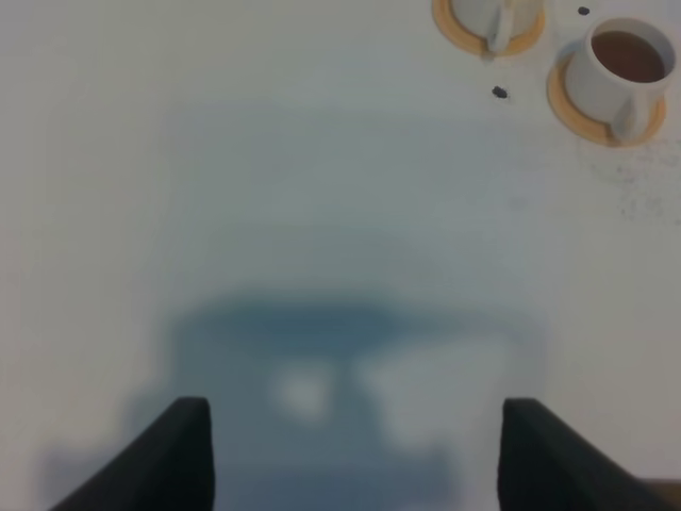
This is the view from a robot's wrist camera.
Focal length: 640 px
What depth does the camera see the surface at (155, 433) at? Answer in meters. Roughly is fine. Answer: 0.10 m.
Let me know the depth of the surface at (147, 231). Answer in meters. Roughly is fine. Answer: 0.36 m.
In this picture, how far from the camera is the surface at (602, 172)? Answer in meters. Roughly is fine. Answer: 0.40 m.
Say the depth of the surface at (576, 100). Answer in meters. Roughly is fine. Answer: 0.40 m.
